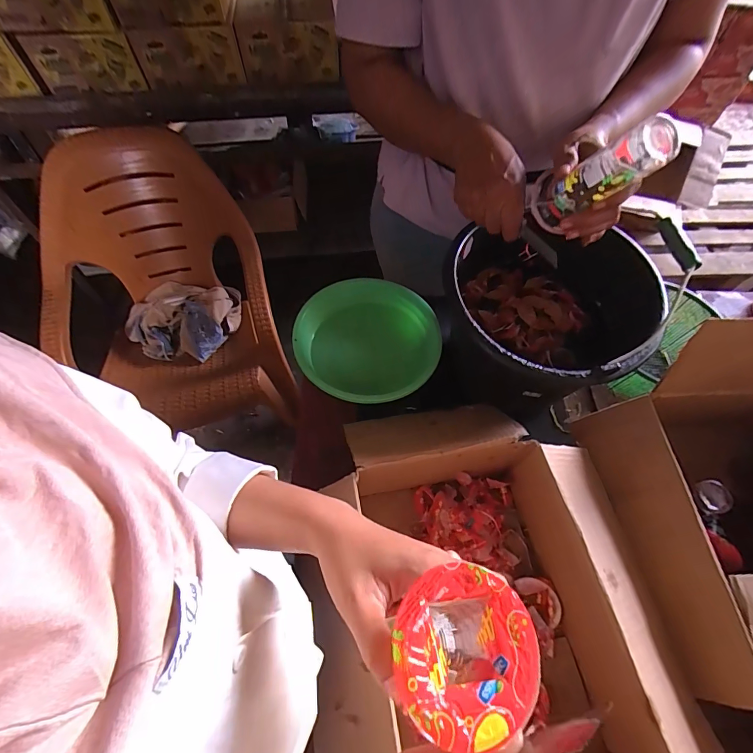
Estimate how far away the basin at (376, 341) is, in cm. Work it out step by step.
Edges: (291, 341), (442, 341)
Real size ~ 24.6 cm
Size in the image = 442 - 291 = 151 px
Focal length ~ 390 px
Distance from the camera = focal length * real size / size in the image = 390 * 24.6 / 151 = 63.5 cm
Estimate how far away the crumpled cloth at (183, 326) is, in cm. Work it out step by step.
Edges: (125, 322), (241, 322)
Real size ~ 34.4 cm
Size in the image = 241 - 125 = 116 px
Distance from the camera = focal length * real size / size in the image = 390 * 34.4 / 116 = 115.7 cm
